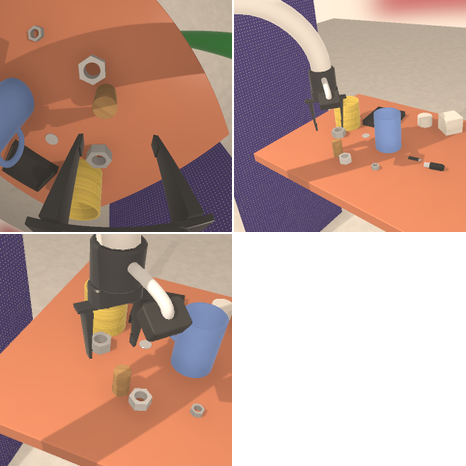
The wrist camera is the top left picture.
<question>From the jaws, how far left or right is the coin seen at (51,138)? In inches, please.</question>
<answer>4.3 inches left</answer>
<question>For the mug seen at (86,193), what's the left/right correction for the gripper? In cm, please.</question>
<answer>4.4 centimetres left</answer>
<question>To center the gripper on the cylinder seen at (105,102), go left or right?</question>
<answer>left</answer>
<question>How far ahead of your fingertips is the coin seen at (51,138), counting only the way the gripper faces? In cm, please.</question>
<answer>approximately 8.0 centimetres</answer>
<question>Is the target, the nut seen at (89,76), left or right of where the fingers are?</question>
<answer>left</answer>
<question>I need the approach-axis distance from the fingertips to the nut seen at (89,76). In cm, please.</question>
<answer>approximately 7.2 centimetres</answer>
